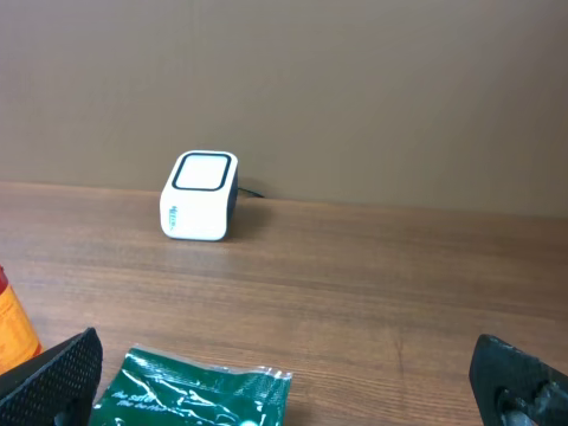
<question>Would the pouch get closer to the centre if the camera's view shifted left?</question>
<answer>Yes.</answer>
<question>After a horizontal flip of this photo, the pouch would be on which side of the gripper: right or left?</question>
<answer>Right.</answer>
